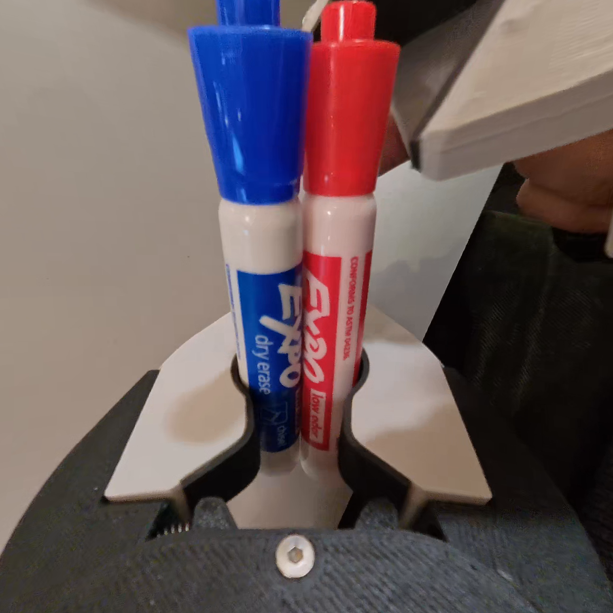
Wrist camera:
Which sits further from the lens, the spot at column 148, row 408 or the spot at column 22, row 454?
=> the spot at column 22, row 454
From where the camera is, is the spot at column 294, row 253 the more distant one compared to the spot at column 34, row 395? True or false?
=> false
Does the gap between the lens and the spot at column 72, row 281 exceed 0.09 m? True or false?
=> true
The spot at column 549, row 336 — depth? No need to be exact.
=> 0.23 m
